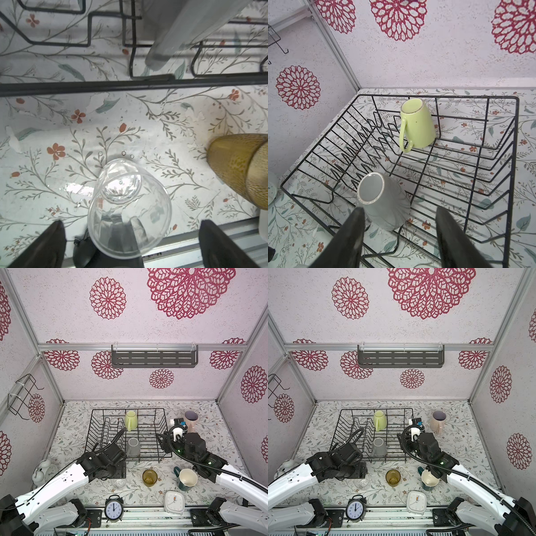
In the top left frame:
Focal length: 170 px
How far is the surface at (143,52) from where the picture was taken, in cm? 20.2 centimeters
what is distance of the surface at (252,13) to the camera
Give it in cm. 21.9 centimeters
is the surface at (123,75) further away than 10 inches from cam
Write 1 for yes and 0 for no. 0
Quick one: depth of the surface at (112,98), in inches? 8.0 inches
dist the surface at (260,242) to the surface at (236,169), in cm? 19.3 centimeters
